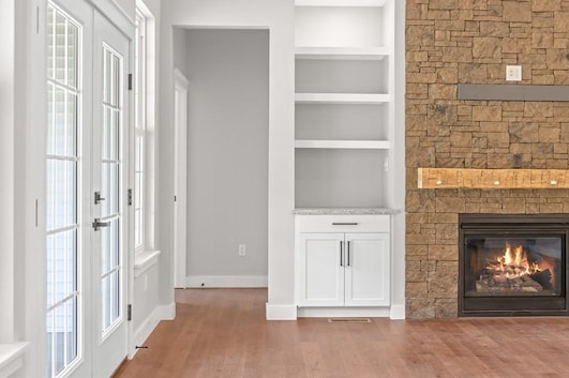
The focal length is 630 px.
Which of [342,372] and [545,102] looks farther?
[545,102]

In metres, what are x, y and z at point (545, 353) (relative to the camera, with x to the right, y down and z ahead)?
(1.74, 1.10, 4.19)

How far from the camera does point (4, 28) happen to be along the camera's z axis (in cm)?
232

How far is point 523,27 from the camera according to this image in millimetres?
5274

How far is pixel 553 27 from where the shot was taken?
5283mm

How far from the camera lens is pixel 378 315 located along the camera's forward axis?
17.5 feet

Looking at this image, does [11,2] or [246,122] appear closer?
[11,2]

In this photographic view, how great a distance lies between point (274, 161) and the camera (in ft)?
17.4

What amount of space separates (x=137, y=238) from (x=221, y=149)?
2.05 metres

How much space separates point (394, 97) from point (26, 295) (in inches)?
143

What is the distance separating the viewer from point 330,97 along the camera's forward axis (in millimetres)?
5392

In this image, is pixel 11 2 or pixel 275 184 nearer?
pixel 11 2

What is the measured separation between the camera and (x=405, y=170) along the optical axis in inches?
208

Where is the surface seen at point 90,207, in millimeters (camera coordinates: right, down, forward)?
(-1003, 94, 3298)

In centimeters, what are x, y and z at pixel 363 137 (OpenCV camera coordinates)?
(72, -47, 573)

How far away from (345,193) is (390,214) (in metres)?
0.60

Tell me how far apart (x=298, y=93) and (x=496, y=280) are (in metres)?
2.33

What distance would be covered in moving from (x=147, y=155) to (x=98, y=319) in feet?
6.19

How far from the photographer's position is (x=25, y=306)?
94.8 inches

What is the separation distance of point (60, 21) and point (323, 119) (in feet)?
10.3

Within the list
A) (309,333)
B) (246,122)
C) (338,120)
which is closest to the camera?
(309,333)

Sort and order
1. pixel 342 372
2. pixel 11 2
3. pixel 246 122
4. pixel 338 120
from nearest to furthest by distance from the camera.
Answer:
pixel 11 2 < pixel 342 372 < pixel 338 120 < pixel 246 122

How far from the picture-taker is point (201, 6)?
209 inches
